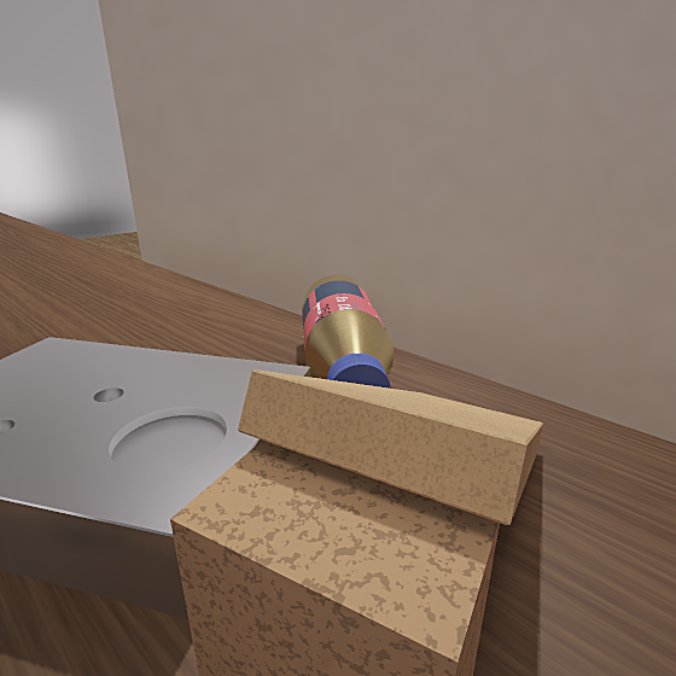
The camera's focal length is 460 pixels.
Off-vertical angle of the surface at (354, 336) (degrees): 65
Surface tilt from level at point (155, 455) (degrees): 0
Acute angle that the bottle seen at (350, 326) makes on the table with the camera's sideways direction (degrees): 84
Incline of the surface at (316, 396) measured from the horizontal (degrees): 61
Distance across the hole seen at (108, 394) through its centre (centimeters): 1.2
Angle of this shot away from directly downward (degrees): 67
